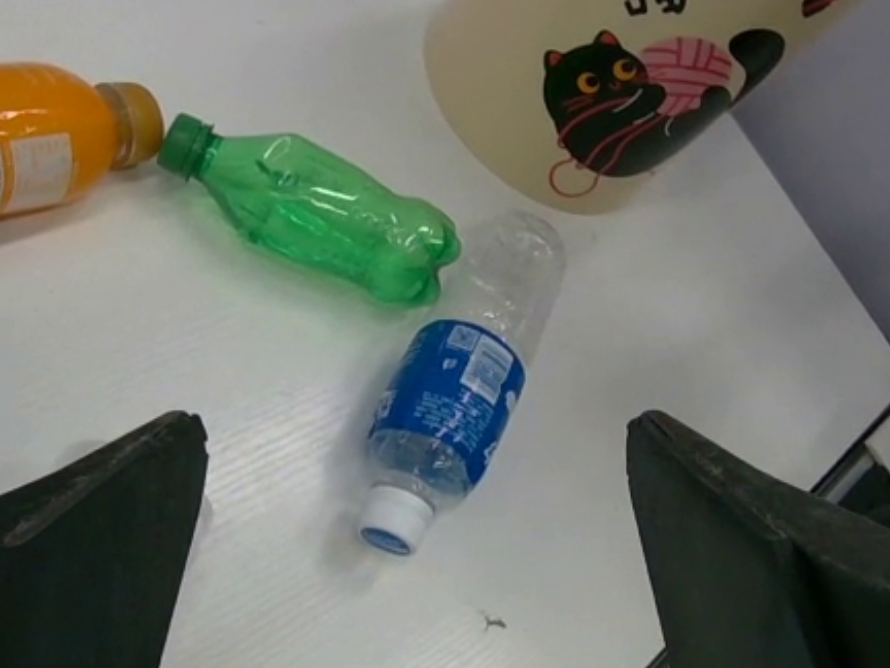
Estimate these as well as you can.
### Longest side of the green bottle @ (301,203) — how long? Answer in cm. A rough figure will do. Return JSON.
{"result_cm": 15}

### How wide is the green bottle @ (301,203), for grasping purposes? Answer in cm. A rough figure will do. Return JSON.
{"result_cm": 6}

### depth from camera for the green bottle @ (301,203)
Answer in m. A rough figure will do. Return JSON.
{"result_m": 0.41}

